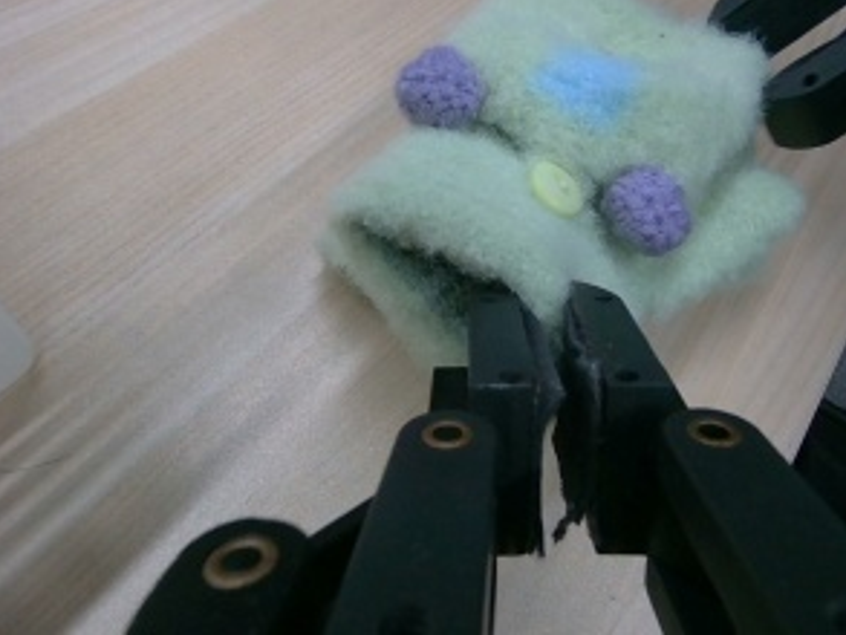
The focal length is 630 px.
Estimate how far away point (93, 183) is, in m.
0.15
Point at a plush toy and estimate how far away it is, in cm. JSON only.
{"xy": [570, 174], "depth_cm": 10.0}
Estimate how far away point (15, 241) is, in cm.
13.6
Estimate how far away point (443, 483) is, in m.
0.06
